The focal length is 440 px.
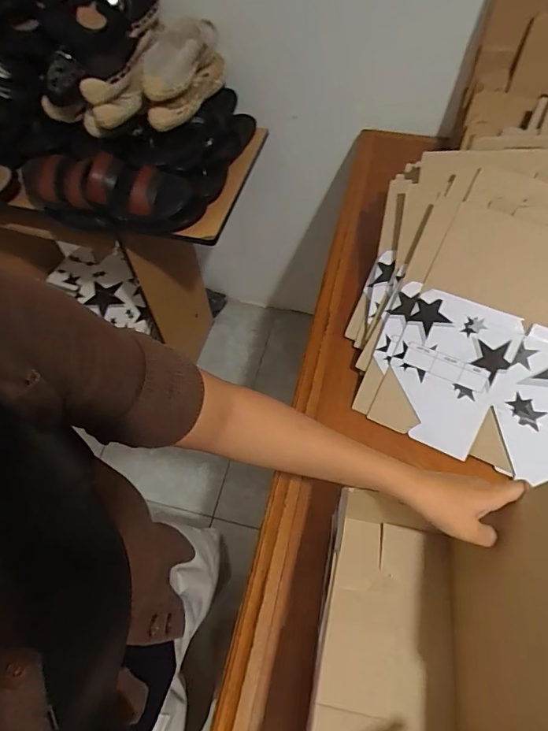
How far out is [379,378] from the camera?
0.638 meters

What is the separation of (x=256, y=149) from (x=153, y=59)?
0.872ft

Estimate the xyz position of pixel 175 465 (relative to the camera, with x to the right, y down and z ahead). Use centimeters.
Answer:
(-29.0, 29.7, 130.8)

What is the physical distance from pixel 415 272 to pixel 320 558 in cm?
41.0

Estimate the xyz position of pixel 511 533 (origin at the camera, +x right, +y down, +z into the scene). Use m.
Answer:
(0.224, 0.158, 0.417)

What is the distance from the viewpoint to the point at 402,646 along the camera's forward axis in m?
0.486

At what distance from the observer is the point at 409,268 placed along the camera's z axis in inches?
25.14

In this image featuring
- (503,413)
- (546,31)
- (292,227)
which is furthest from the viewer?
(292,227)

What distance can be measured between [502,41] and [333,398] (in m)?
0.692

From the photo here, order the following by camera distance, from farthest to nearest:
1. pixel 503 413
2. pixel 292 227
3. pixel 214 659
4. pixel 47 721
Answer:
pixel 292 227, pixel 214 659, pixel 503 413, pixel 47 721

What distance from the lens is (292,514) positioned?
1.866 ft

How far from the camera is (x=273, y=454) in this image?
1.377ft

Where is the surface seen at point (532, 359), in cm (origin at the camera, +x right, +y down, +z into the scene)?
(33.1, -0.8, 56.7)

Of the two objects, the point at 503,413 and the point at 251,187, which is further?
the point at 251,187

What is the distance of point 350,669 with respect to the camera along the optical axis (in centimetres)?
47.2

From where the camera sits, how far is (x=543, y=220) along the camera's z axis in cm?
57.7

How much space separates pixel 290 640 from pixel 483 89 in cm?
95.6

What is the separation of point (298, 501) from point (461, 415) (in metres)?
0.248

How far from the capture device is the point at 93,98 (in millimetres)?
776

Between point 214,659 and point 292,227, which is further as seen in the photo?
point 292,227

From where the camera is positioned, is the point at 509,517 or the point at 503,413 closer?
the point at 509,517

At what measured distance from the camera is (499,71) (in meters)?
0.808

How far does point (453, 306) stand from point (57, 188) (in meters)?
0.718
